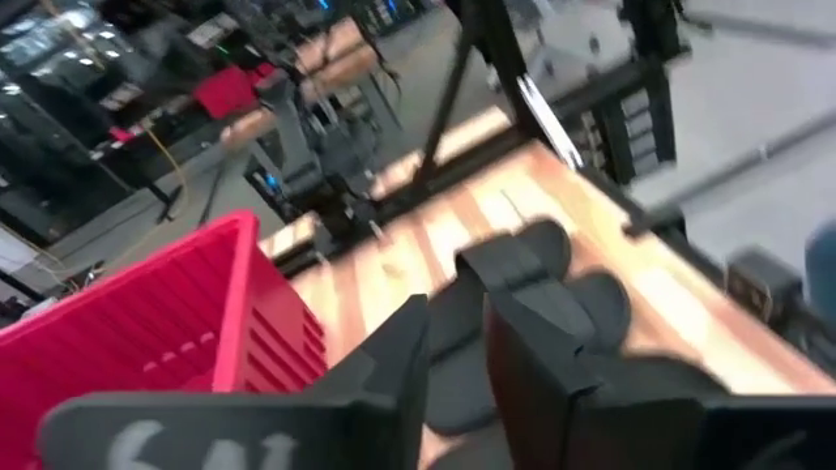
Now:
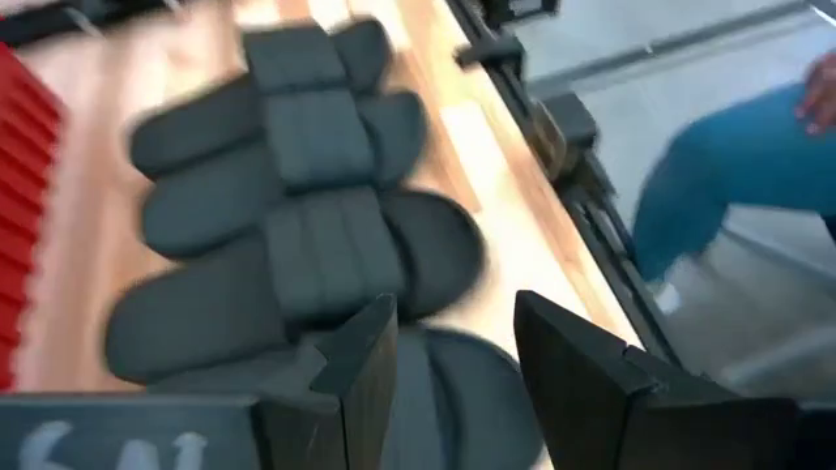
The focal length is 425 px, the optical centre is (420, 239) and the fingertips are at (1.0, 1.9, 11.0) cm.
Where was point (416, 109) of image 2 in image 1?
[615, 285]
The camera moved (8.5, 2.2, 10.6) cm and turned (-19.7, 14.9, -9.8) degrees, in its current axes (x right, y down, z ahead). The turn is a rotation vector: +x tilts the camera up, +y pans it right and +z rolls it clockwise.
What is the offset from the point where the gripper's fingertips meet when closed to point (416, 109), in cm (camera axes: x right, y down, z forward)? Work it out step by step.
In image 1: (615, 285)
Lens distortion: small
With the camera's turn undone = (615, 285) rotated by (19.7, -14.9, 9.8) degrees = (496, 161)
Disparity in x = 496 − 416 = 80 px
Pixels from centre = 496 − 420 = 76 px
Depth = (focal length × move right − pixels from centre × move ahead) / disparity = (425 × 8.5 − 76 × 10.6) / 80 = (3612.5 − 805.6) / 80 = 2806.9 / 80 = 35.1 cm
Right of the camera = (x − centre x) × depth / focal length = (416 − 420) × 35.1 / 425 = -0.3 cm
Down from the camera = (y − centre y) × depth / focal length = (109 − 239) × 35.1 / 425 = -10.7 cm
From the fingertips = (right, down, depth) − fingertips = (-0.3, -10.7, 35.1) − (1.0, 1.9, 11.0) = (-1.3, -12.6, 24.1) cm
Between the fingers? no
